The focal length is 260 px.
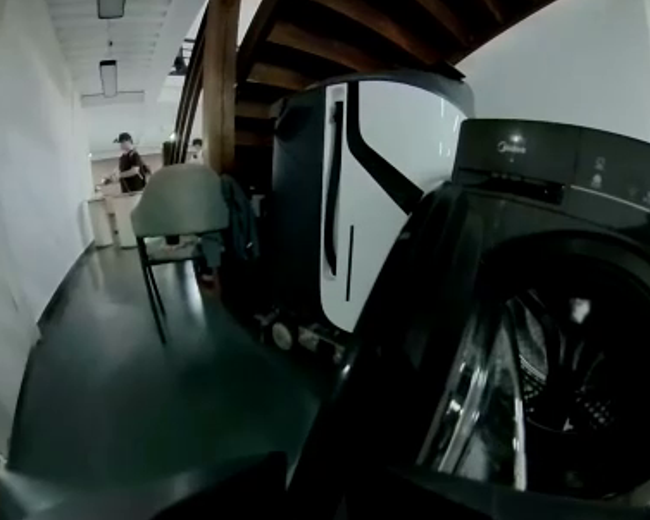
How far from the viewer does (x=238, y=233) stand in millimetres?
1127

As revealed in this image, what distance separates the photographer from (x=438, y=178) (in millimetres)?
680

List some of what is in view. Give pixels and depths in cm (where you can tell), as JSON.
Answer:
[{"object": "chair", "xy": [180, 214], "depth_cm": 95.8}, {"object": "open drum", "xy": [585, 388]}]

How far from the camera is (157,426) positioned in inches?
25.91

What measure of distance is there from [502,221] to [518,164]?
0.308 ft

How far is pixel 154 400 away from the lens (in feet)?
2.510

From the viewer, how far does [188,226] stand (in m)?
0.991

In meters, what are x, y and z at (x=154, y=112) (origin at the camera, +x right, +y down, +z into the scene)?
(-3.117, -2.950, 4.302)

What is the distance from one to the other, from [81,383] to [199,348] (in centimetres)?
56.3

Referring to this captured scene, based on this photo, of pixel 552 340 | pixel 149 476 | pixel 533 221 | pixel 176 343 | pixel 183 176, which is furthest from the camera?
pixel 176 343

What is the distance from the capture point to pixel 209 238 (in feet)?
3.591

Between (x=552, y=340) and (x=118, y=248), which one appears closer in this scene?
(x=552, y=340)

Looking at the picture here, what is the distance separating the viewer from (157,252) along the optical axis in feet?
3.637

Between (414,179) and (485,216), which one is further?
(414,179)

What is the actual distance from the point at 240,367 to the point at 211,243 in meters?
0.555

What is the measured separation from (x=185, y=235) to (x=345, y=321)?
28.69 inches

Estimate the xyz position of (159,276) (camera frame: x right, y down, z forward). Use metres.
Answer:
(-1.420, 0.084, 2.031)

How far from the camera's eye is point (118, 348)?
103.6cm
